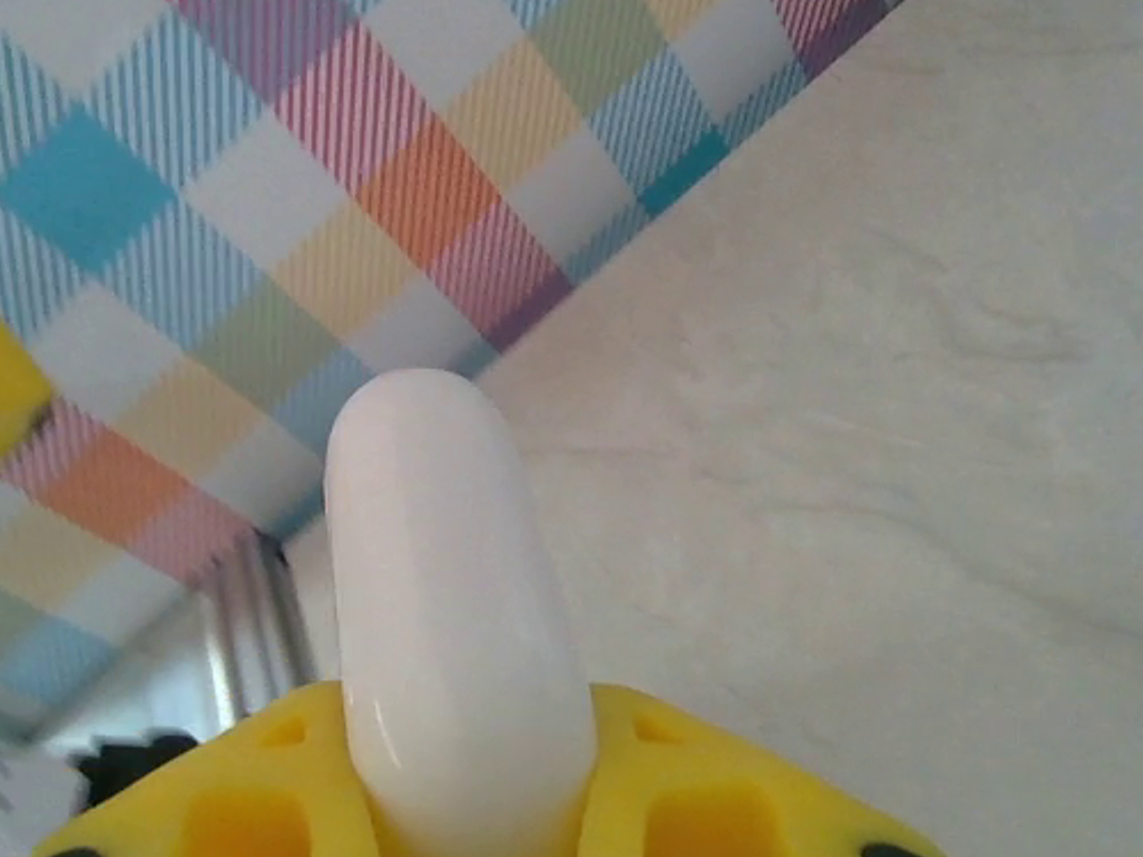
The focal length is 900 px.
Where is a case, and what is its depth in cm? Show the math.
Pixel: (450, 635)
Opposite edges: (343, 685), (573, 643)
Span in pixels = sqrt((573 - 343)^2 + (685 - 643)^2) = 234 px
Actual span: about 2.0 cm
Depth = focal length * actual span / span in pixels = 900 * 2.0 / 234 = 7.7 cm
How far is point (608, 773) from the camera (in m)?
0.07
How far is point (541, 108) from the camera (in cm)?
68.9
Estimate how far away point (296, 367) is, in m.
0.73
